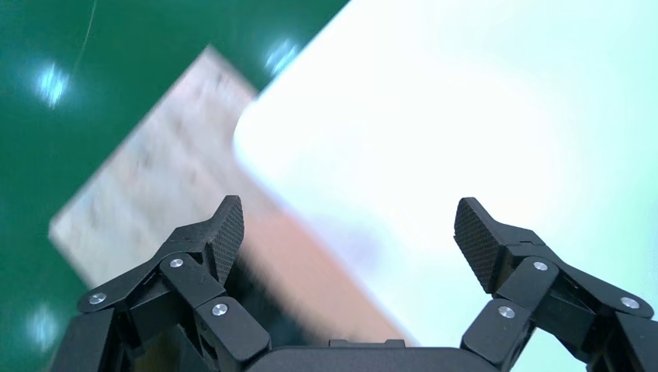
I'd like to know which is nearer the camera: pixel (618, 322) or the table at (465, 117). pixel (618, 322)
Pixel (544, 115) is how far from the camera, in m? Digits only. 0.352
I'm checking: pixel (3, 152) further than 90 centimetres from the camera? No
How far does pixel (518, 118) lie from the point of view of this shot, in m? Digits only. 0.354
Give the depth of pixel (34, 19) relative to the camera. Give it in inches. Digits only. 15.8
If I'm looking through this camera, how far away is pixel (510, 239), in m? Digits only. 0.122
